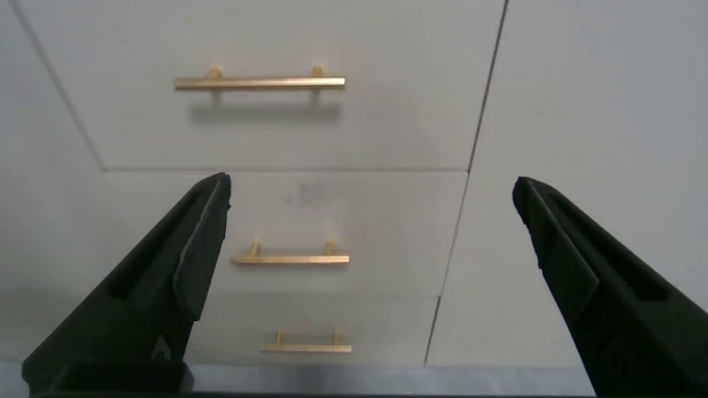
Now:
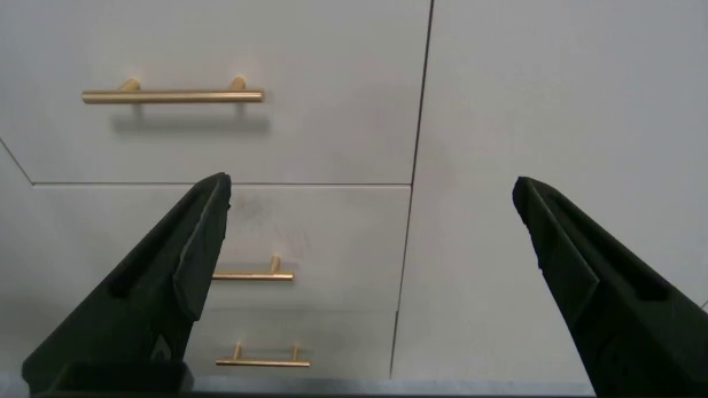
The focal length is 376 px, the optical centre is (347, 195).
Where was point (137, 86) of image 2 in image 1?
[219, 75]
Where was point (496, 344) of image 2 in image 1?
[532, 331]
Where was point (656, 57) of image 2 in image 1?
out of view
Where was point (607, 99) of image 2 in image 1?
[665, 85]
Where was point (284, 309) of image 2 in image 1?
[329, 294]
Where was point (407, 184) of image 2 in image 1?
[465, 170]
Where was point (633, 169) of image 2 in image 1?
[684, 153]
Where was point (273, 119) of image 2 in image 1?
[345, 107]
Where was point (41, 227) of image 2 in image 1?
[106, 214]
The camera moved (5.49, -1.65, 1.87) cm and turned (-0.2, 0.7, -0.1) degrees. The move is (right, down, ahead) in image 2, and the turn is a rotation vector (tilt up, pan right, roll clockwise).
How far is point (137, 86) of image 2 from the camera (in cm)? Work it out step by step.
Same point in image 1: (219, 75)
Lens distortion: small
Corrected for the turn = (219, 75) rotated by (0.2, -0.7, 0.1) degrees = (214, 73)
Shift in x = 214 - 137 = 77 px
Pixels from centre = 214 - 347 = -133 px
Depth = (focal length * move right - pixels from centre * move ahead) / shift = (376 * 5.49 - (-133) * 1.87) / 77 = (2064.24 - (-248.71)) / 77 = 2312.95 / 77 = 30.0 cm
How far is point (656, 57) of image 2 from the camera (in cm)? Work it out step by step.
Same point in image 1: out of view, so can't triangulate
Depth ≈ 26.2 cm
